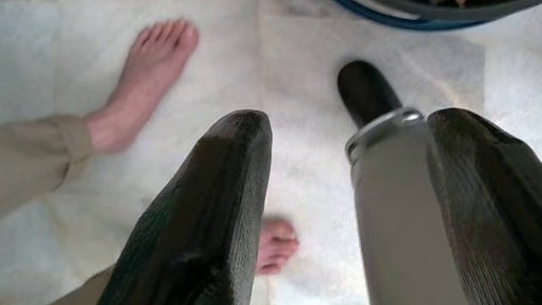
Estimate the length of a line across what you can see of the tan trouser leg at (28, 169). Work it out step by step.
Actual size ≈ 9.4 cm
Opposite edges: (4, 125), (41, 194)
Size in pixels = √((41 − 4)² + (194 − 125)²) = 78 px
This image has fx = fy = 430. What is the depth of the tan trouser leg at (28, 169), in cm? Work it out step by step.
Depth = focal length × actual size ÷ size in pixels = 430 × 9.4 ÷ 78 = 51.8 cm
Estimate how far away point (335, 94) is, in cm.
63.8
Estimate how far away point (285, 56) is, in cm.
64.3
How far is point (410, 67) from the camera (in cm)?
62.0
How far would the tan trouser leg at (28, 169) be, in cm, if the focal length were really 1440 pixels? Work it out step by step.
Depth = focal length × actual size ÷ size in pixels = 1440 × 9.4 ÷ 78 = 173.5 cm
